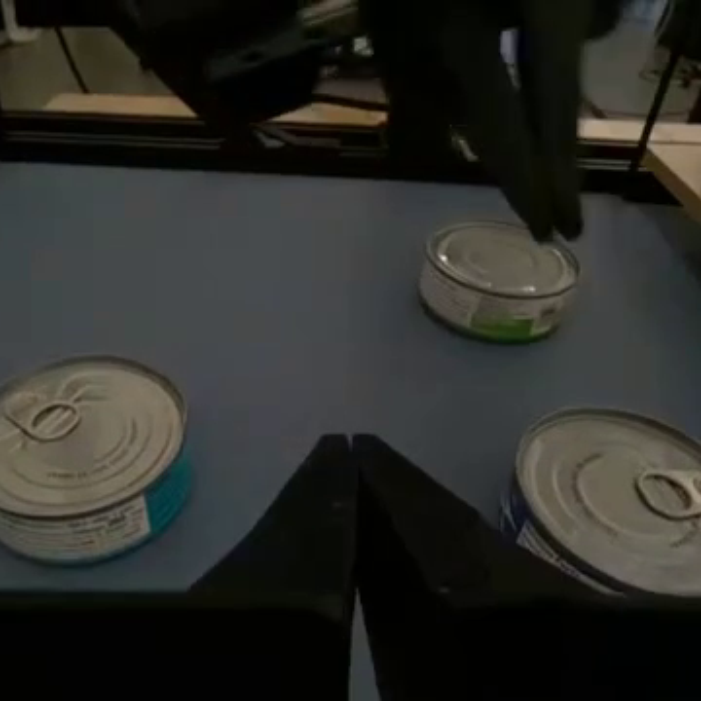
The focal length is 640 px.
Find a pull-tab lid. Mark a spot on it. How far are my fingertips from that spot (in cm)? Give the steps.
Where the fingertips would meet: pixel (345, 462), depth ≈ 10.9 cm
Pull-tab lid: pixel (485, 252), depth ≈ 35.5 cm
Forward = object depth - fingertip depth = 35.5 - 10.9 = 24.6 cm
Right of the fingertips ≈ 10.3 cm
Down from the fingertips ≈ -7.6 cm
Distance = √(forward² + right² + down²) = √(24.6² + 10.3² + (-7.6)²) = 27.7 cm
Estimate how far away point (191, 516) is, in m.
0.250
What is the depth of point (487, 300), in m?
0.329
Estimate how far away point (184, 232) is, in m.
0.428
